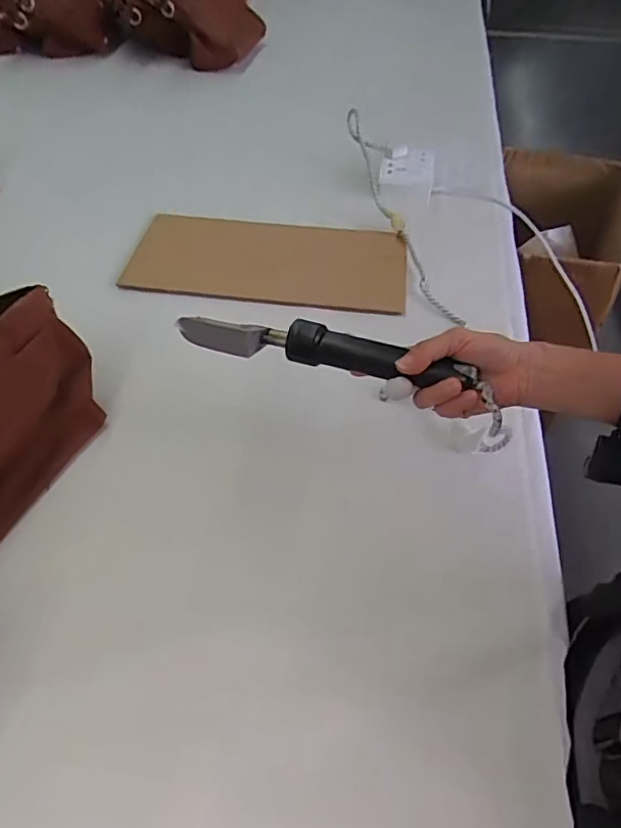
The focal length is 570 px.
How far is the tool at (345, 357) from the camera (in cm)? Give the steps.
Opposite edges: (176, 321), (477, 373)
Physical size across the line of sight ≈ 27.3 cm
Size in the image = √((477 - 176)² + (373 - 321)²) = 305 px
Distance from the camera = focal length × physical size / size in the image = 570 × 27.3 / 305 = 51.0 cm
